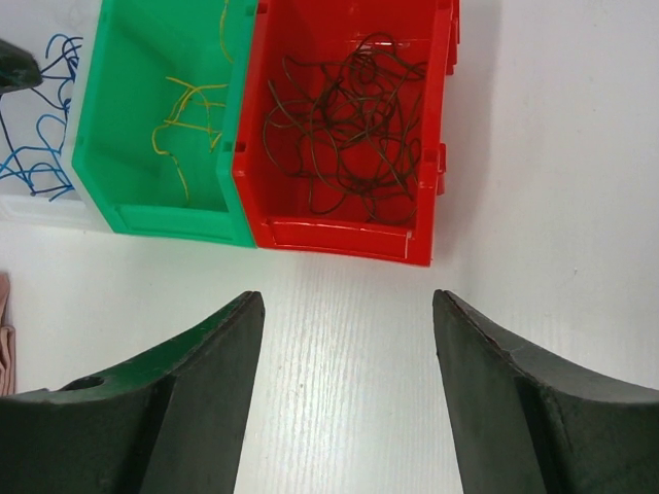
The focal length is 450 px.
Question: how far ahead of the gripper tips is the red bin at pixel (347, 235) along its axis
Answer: Around 102 mm to go.

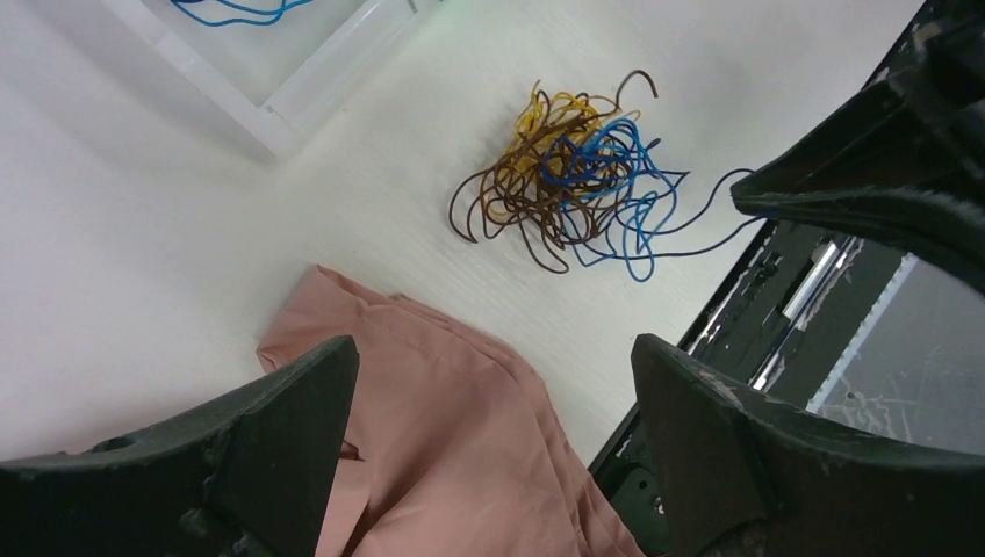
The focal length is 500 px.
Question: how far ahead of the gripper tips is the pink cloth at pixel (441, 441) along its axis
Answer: Around 37 mm to go.

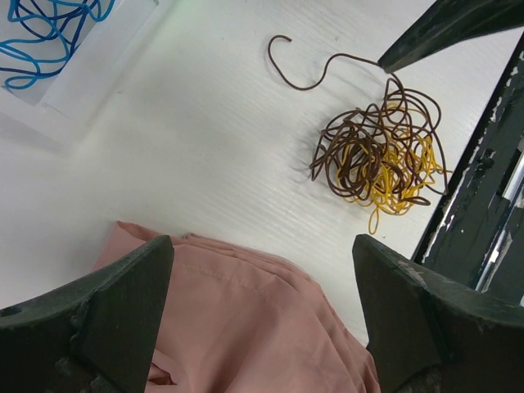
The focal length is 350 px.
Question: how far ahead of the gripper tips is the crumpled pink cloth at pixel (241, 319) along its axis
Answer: Around 17 mm to go.

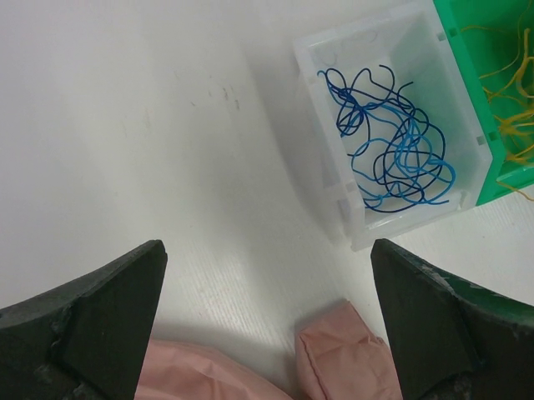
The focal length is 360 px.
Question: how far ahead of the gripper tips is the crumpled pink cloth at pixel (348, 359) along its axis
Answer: Around 17 mm to go.

